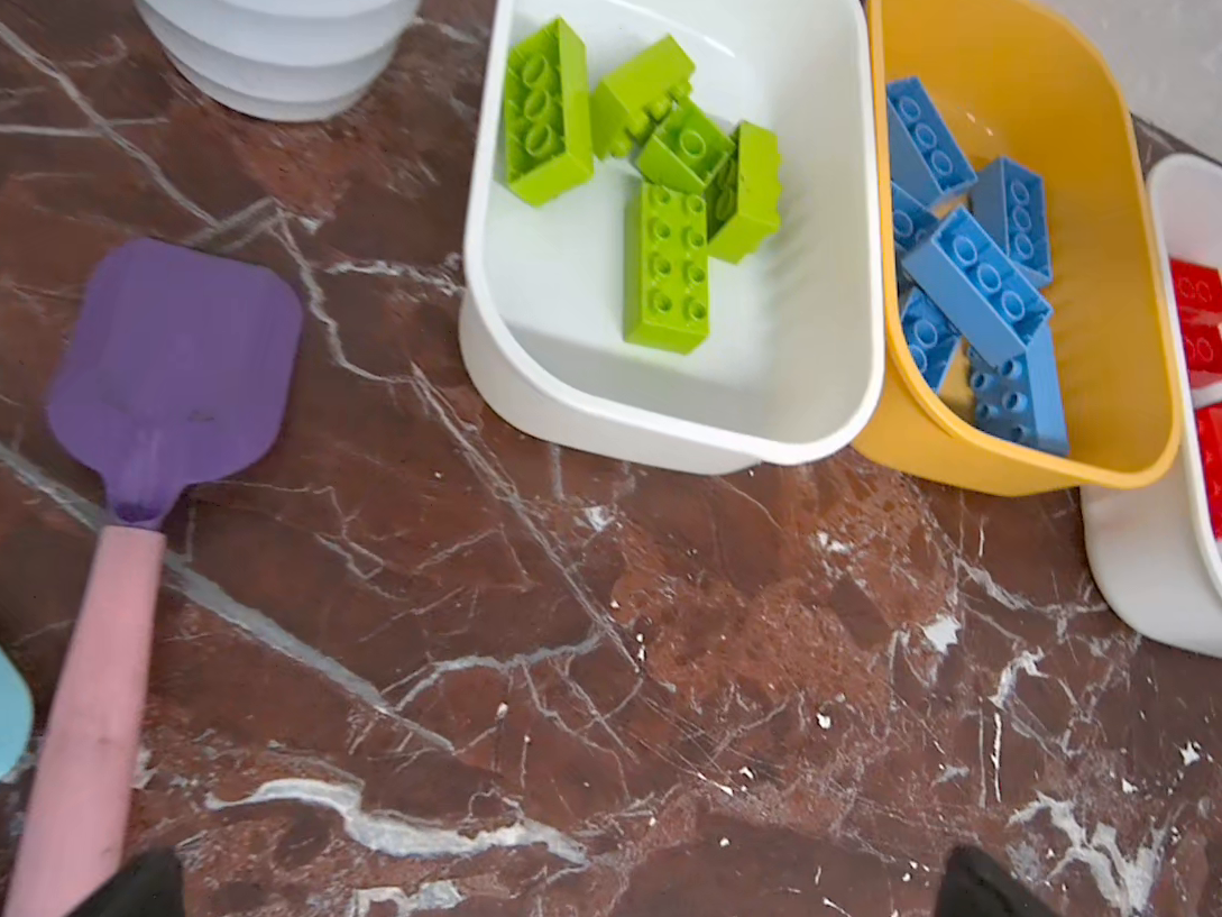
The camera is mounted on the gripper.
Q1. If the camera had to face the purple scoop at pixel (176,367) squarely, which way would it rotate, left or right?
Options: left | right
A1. left

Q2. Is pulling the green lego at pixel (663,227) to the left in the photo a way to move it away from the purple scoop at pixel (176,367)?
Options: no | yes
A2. no

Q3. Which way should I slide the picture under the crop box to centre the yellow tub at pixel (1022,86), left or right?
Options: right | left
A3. left

